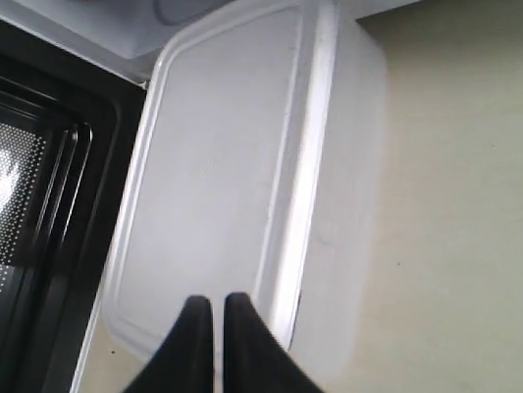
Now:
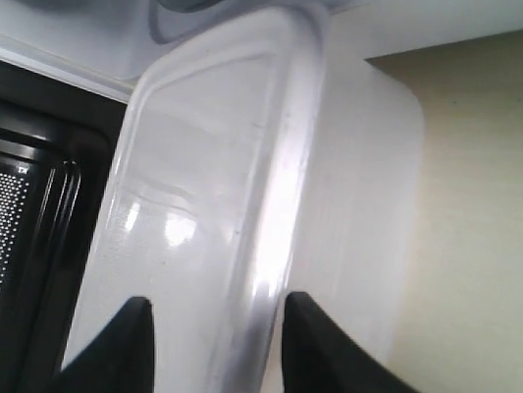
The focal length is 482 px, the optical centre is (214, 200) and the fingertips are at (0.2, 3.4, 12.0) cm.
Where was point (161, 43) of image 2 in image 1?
[169, 25]
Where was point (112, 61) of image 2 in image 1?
[121, 42]
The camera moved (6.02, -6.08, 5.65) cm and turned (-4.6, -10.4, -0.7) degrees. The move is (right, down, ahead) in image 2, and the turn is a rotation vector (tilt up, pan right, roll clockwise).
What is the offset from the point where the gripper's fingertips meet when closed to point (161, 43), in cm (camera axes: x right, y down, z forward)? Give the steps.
In image 1: (169, 25)
Lens distortion: small
Corrected for the turn = (169, 25) rotated by (4.6, 10.4, 0.7) degrees = (259, -20)
Parallax in x = 259 - 161 = 98 px
Pixels from centre = 259 - 214 = 45 px
Depth = (focal length · move right - pixels from centre · move ahead) / parallax = (482 · 6.02 - 45 · 5.65) / 98 = (2901.64 - 254.25) / 98 = 2647.39 / 98 = 27.0 cm
Right of the camera = (x - centre x) · depth / focal length = (161 - 214) · 27.0 / 482 = -3.0 cm
Down from the camera = (y - centre y) · depth / focal length = (43 - 200) · 27.0 / 482 = -8.8 cm
Offset = (right, down, depth) - fingertips = (-3.0, -8.8, 27.0) - (0.2, 3.4, 12.0) = (-3.2, -12.2, 15.0) cm
Would closing now pinch that exact spot? no
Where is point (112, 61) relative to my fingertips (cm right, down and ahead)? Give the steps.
In image 1: (121, 42)
Lens distortion: small
Corrected for the turn = (121, 42) rotated by (4.6, 10.4, 0.7) degrees = (210, 1)
Parallax in x = 210 - 112 = 98 px
Pixels from centre = 210 - 214 = -4 px
Depth = (focal length · move right - pixels from centre · move ahead) / parallax = (482 · 6.02 - (-4) · 5.65) / 98 = (2901.64 - (-22.6)) / 98 = 2924.24 / 98 = 29.8 cm
Right of the camera = (x - centre x) · depth / focal length = (112 - 214) · 29.8 / 482 = -6.3 cm
Down from the camera = (y - centre y) · depth / focal length = (61 - 200) · 29.8 / 482 = -8.6 cm
Offset = (right, down, depth) - fingertips = (-6.3, -8.6, 29.8) - (0.2, 3.4, 12.0) = (-6.5, -12.0, 17.8) cm
Would closing now pinch that exact spot? no
